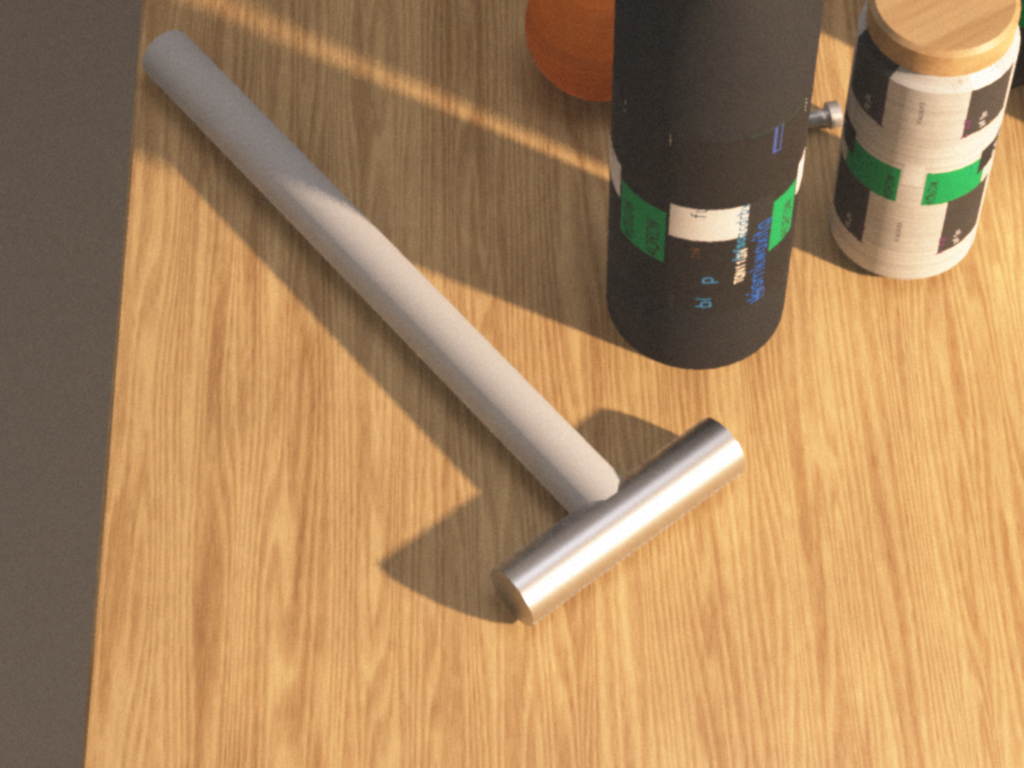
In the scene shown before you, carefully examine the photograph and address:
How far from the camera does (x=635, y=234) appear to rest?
976 millimetres

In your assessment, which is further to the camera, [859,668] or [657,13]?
[859,668]

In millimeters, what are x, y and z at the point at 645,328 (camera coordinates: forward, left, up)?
(1021, -55, 23)

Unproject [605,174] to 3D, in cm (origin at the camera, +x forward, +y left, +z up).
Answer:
(109.2, -4.1, 9.3)

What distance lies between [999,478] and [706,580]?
0.129m

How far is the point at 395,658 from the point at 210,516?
0.329 ft

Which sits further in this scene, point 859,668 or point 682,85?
point 859,668

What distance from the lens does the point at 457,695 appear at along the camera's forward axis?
95.1cm

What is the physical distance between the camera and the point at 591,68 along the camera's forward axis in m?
1.074

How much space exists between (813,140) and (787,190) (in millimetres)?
151

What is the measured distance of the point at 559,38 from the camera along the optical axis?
1.072m

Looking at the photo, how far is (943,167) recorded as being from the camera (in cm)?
98.7

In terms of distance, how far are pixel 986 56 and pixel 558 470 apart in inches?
9.08

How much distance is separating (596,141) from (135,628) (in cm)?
30.6

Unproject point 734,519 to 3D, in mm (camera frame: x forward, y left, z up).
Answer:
(993, -90, -54)

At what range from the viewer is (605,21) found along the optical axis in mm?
1065

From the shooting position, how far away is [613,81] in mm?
932

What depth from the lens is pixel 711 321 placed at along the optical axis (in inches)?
39.54

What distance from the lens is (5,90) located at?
2225mm

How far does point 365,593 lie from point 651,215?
0.613ft

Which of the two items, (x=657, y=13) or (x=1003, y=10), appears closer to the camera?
(x=657, y=13)
